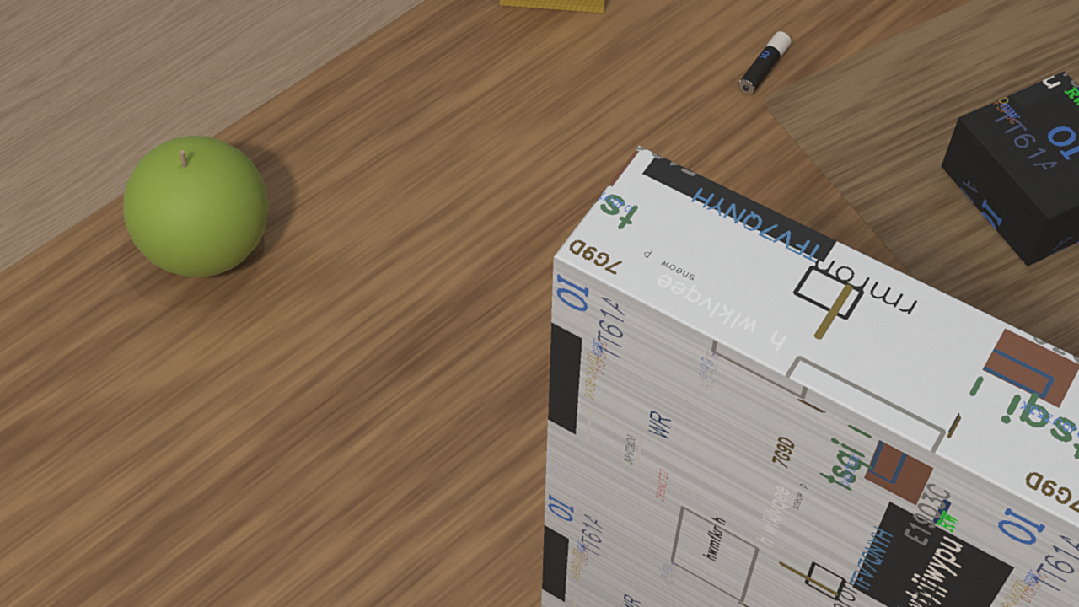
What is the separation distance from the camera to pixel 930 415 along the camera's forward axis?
448 millimetres

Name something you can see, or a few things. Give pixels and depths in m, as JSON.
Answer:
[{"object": "battery", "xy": [764, 62], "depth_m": 0.885}]

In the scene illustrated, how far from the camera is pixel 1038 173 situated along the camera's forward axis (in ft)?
2.631

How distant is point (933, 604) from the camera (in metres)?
0.504

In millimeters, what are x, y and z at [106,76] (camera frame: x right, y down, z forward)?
(-478, -251, 1747)

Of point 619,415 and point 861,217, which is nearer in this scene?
point 619,415

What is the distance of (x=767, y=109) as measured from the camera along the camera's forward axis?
0.879m

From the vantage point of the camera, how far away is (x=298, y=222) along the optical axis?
831 mm

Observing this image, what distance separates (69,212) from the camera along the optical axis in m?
1.643

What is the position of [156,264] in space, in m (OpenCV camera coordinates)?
(-0.190, -0.019, 0.787)

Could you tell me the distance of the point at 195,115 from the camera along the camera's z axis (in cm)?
171.7

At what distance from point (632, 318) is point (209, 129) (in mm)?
1302

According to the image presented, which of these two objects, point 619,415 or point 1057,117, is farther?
point 1057,117

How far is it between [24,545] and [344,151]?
0.268m

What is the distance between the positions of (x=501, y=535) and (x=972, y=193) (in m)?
0.316

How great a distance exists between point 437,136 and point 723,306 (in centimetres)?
42.3

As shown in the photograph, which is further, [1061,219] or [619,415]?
[1061,219]

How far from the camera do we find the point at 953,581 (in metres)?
0.487
